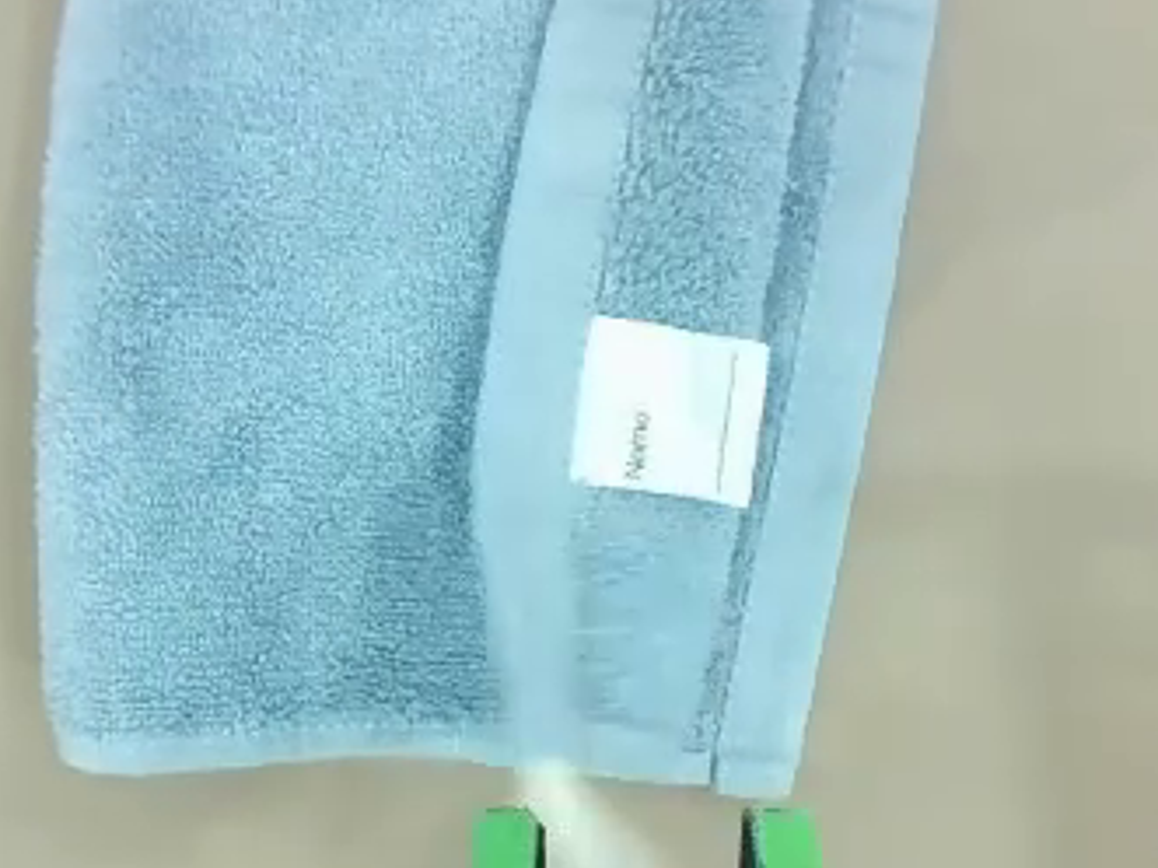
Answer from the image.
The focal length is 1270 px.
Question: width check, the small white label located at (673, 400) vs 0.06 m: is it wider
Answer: No

